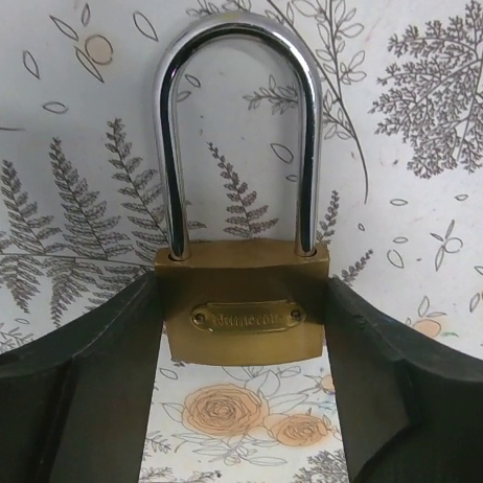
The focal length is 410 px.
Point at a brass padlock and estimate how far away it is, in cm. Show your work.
Location: (243, 302)
Endpoints: (240, 11), (242, 365)
Span in pixels = sqrt((242 - 240)^2 + (365 - 11)^2) = 354 px
True span ≈ 11.4 cm
Depth = focal length * true span / span in pixels = 410 * 11.4 / 354 = 13.2 cm
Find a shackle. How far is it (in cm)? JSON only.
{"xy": [210, 28], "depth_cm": 10.6}
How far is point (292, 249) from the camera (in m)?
0.139
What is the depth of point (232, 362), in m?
0.151
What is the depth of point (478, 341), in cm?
17.4
